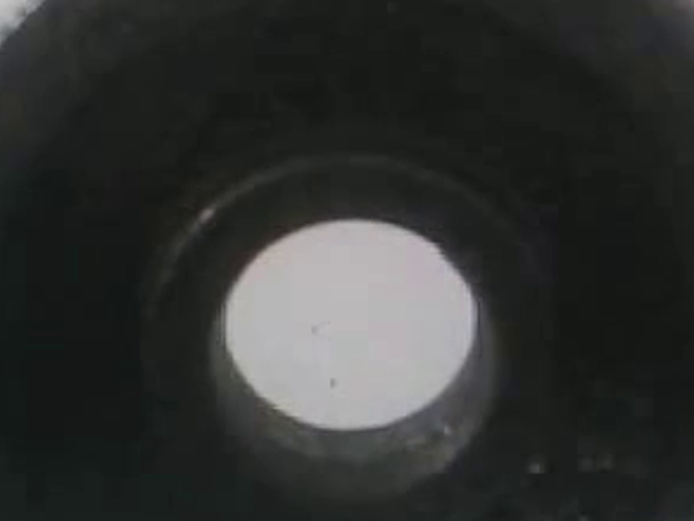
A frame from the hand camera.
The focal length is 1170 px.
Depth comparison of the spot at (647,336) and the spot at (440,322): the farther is the spot at (440,322).
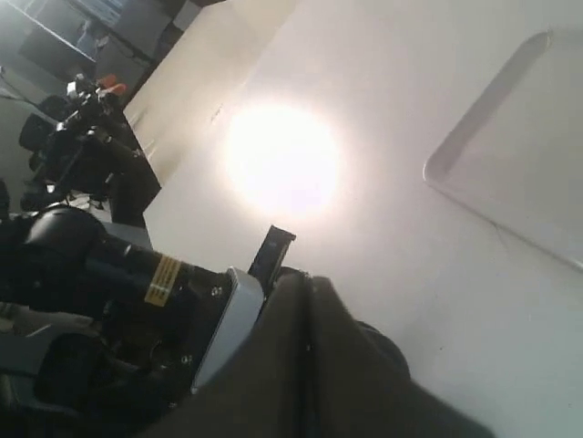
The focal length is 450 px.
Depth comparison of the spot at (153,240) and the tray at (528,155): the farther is the spot at (153,240).
